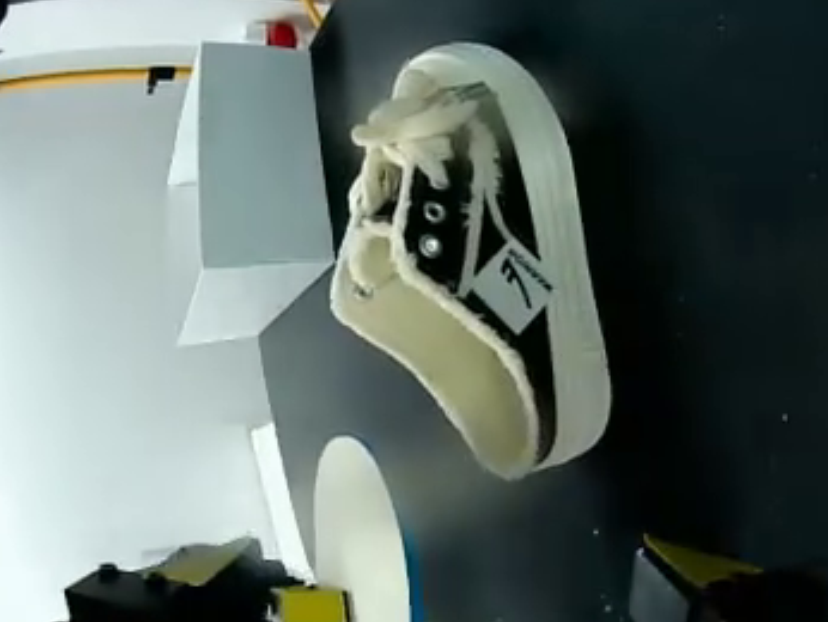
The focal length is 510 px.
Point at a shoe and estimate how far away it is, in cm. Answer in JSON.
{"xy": [460, 278], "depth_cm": 21.9}
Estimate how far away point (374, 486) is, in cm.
22.8
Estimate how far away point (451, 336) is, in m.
0.268
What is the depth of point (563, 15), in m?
0.229
